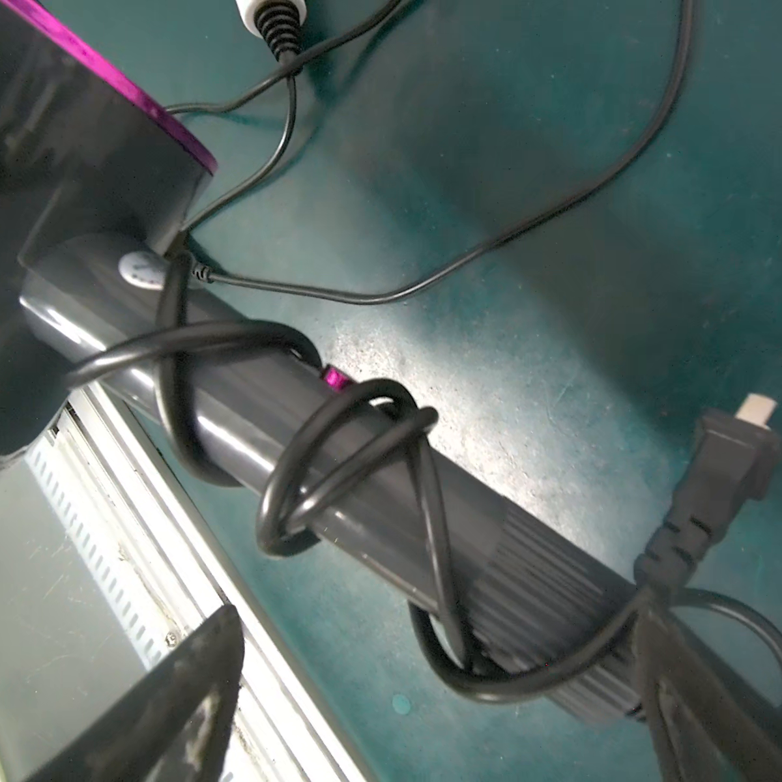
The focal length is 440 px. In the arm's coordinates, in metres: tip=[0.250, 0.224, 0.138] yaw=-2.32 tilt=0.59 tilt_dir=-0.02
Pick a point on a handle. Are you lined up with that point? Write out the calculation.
Handle: pixel (468, 542)
Spot straight below the gripper: (445, 617)
Error right in the picture ≈ 0.004 m
Error up in the picture ≈ 0.015 m
Picture right, in the arm's axes = (cos(yaw), sin(yaw)) = (cos(-2.32), sin(-2.32)) = (-0.681, -0.732)
Picture up, in the arm's axes = (-sin(yaw), cos(yaw)) = (0.732, -0.681)
Move = error right × picture right + error up × picture up = 0.004 × (-0.681, -0.732) + 0.015 × (0.732, -0.681) = (0.008, -0.013) m
Target = tip + move = (0.250, 0.224) + (0.008, -0.013) = (0.258, 0.211) m
Distance to move = √(0.008² + (-0.013)²) = 0.015 m
Lined up (within 0.02 m)? 0.015 < 0.02, so yes
